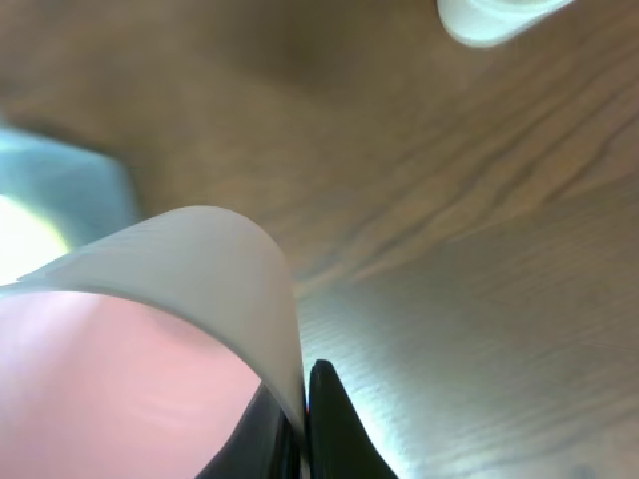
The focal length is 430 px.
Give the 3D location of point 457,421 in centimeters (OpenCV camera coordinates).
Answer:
(9.9, 13.1, 31.6)

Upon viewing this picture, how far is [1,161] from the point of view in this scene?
13.14 inches

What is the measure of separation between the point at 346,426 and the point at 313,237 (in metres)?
0.246

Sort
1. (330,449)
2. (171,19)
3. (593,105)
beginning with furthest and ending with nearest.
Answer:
(171,19) → (593,105) → (330,449)

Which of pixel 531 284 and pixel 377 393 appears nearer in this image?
pixel 531 284

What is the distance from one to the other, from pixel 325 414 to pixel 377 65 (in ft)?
0.879

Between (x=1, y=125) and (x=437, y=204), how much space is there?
34.3 cm

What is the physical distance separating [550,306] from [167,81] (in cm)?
31.3

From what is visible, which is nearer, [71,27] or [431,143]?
[431,143]

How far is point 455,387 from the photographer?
31.3cm

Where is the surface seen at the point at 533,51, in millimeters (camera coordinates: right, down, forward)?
(135, -120, 279)

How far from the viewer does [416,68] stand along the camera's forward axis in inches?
11.39

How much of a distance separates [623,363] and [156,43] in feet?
1.296

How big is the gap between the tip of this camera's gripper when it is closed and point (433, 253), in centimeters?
22.6

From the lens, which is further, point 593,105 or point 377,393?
point 377,393

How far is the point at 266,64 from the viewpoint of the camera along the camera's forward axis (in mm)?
301

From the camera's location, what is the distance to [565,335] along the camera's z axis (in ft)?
0.984

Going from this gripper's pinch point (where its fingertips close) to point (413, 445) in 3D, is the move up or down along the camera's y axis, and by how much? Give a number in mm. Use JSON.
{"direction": "down", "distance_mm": 118}

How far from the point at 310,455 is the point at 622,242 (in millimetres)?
300

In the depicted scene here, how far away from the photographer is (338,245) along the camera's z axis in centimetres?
31.1

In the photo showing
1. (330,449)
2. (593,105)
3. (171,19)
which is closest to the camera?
(330,449)

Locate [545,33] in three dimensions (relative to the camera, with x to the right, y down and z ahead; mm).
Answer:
(142, -130, 277)

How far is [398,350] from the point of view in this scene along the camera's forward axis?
315 mm

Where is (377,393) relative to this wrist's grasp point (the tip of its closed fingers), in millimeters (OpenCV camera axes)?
(47, 79, 226)

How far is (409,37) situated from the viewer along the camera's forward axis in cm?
28.7

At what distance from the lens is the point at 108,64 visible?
31.5 cm

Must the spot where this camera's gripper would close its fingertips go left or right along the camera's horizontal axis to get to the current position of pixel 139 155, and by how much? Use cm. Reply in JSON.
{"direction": "left", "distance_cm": 13.2}
